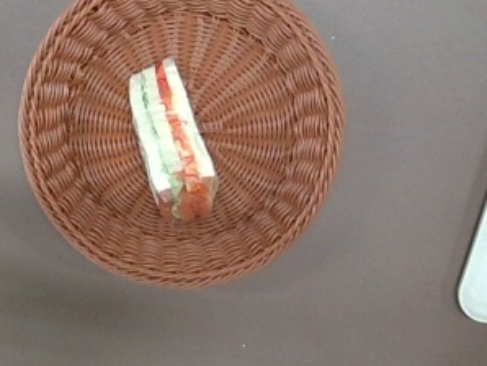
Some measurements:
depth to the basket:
60.6 centimetres
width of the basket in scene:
29.4 centimetres
